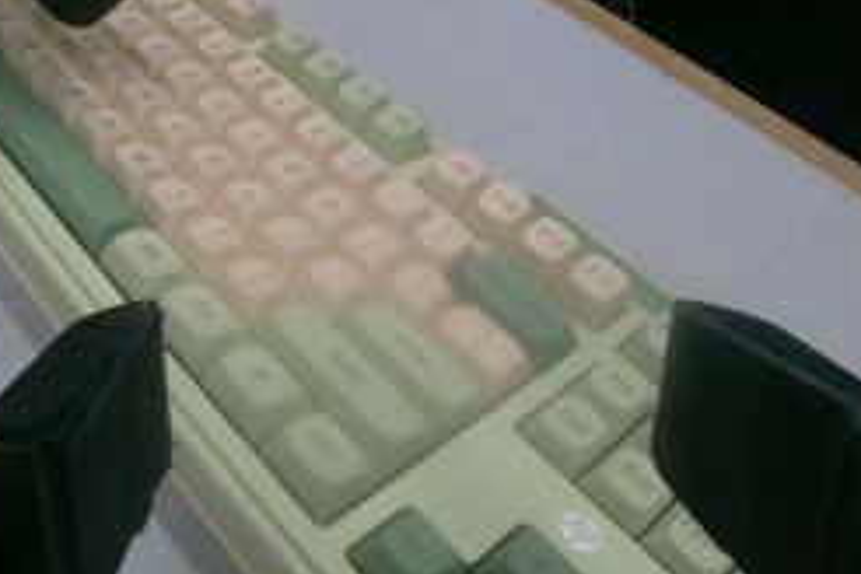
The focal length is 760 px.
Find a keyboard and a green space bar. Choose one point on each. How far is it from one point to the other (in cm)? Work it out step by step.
Keyboard: pixel (418, 334), depth ≈ 19.6 cm
Green space bar: pixel (99, 215), depth ≈ 20.0 cm
Gap across the image ≈ 8.9 cm
Depth gap = 20.0 - 19.6 = 0.4 cm
Distance = √(gap across the image² + depth gap²) = √(8.9² + 0.4²) = 8.9 cm
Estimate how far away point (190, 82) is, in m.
0.251
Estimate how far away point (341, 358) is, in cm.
18.4
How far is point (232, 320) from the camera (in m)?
0.186
